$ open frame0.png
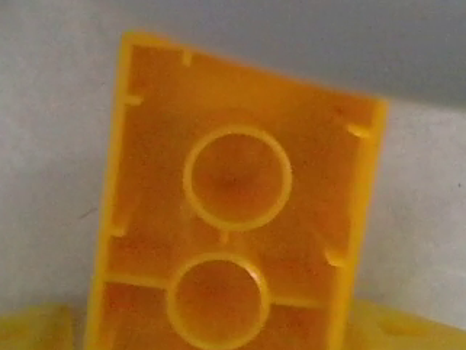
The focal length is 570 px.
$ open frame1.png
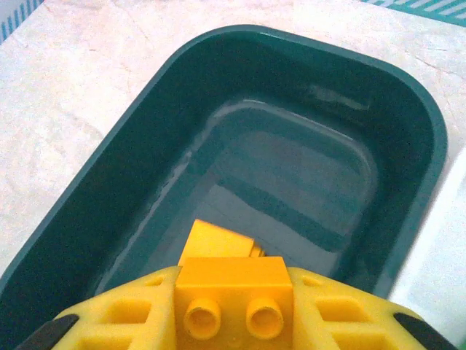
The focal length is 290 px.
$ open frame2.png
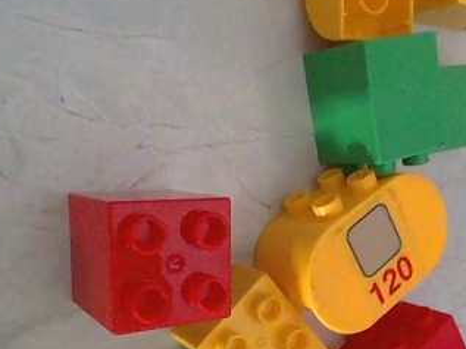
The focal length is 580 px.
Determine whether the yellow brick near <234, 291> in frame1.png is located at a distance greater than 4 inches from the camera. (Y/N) N
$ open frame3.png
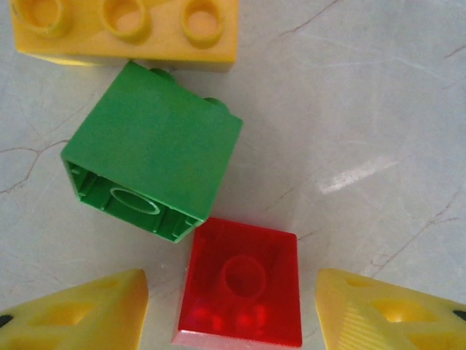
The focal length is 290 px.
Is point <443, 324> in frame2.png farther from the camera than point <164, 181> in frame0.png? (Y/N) Y
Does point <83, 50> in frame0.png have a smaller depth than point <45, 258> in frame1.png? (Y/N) Y
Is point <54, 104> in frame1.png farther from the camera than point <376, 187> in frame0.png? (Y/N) Y
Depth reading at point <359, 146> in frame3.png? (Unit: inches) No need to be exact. about 4 inches
